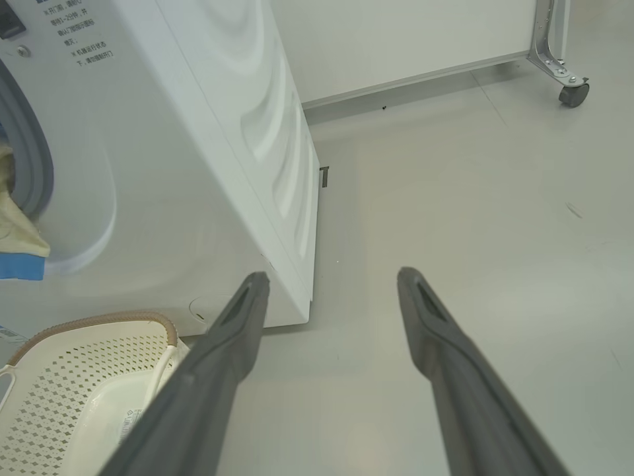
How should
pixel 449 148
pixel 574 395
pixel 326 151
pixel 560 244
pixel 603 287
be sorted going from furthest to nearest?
pixel 326 151
pixel 449 148
pixel 560 244
pixel 603 287
pixel 574 395

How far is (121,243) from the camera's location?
0.372 m

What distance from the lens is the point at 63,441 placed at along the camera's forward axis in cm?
49.7

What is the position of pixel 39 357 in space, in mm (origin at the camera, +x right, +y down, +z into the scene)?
(-408, 176, 487)

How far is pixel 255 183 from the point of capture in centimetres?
37.6

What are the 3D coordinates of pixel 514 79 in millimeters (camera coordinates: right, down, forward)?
(527, -425, 835)

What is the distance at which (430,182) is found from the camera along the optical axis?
0.664 metres

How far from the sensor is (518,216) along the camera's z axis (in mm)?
544

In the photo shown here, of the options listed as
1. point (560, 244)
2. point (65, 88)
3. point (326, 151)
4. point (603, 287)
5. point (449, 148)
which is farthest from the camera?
point (326, 151)

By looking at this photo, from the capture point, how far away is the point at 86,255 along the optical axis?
408mm

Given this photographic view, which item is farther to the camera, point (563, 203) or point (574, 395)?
point (563, 203)

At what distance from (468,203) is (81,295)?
0.638m

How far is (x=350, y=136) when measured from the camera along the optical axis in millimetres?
871

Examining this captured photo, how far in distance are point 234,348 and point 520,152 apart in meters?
0.742

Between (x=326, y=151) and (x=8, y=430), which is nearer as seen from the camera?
(x=8, y=430)

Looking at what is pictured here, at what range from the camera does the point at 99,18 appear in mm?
207

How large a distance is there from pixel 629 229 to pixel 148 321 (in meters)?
0.716

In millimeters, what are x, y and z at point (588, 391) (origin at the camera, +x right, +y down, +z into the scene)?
(312, 176, 354)

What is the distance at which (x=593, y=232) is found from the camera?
48.1cm

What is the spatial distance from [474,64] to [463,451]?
95.7cm

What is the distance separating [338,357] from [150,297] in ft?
0.898

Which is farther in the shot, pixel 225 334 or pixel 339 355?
pixel 339 355

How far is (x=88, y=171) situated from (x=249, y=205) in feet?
0.504
